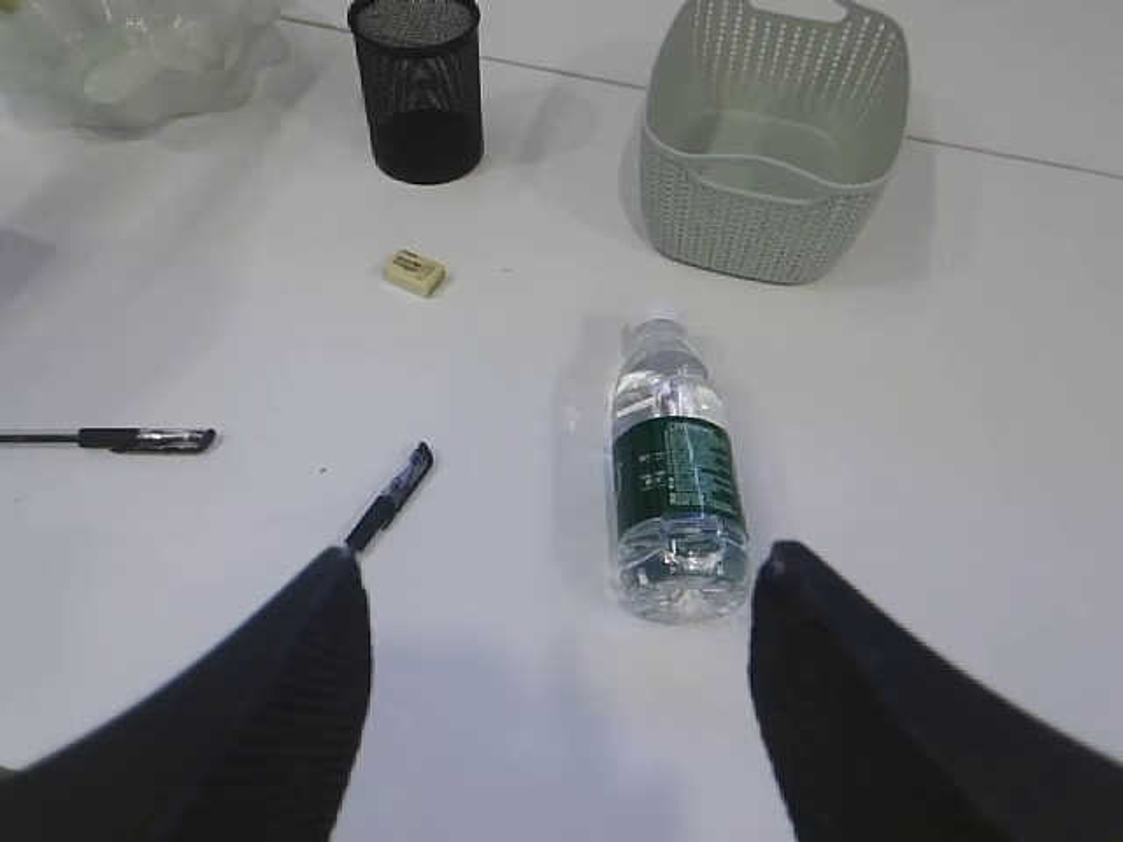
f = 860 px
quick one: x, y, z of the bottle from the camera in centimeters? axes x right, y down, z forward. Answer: (5.1, 5.7, 38.1)
